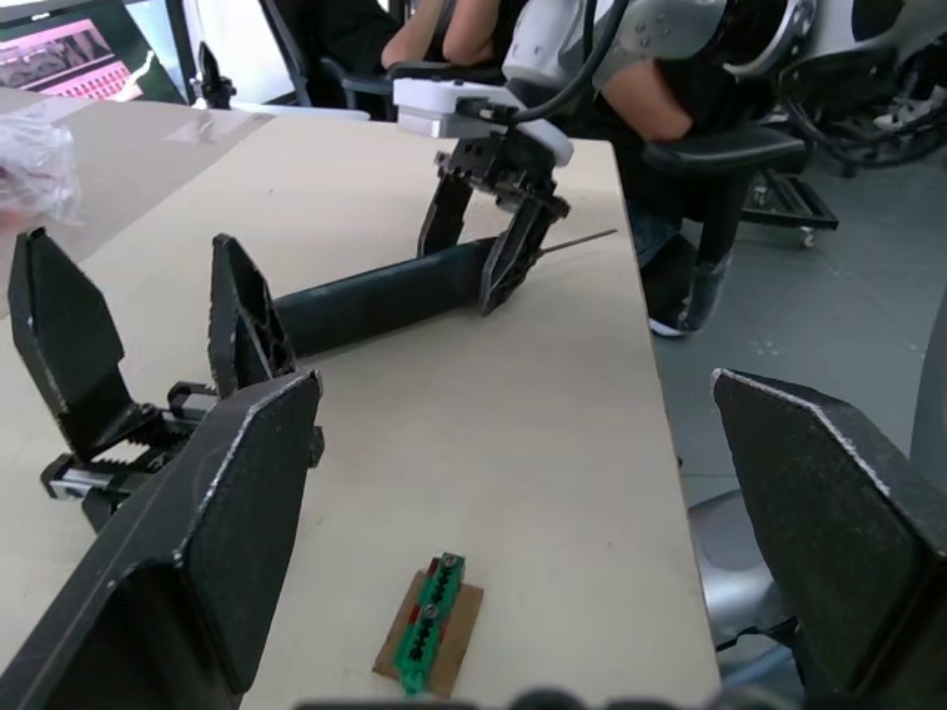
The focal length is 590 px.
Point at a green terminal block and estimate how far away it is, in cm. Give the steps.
Location: (432, 610)
Edge pixels: (410, 618), (444, 629)
Apparent span = sqrt((444 - 410)^2 + (629 - 618)^2) = 36 px
Physical span: about 1.3 cm
Depth = focal length * physical span / apparent span = 590 * 1.3 / 36 = 21.3 cm
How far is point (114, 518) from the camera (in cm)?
6.2
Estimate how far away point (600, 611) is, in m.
0.22
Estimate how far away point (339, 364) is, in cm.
33.6
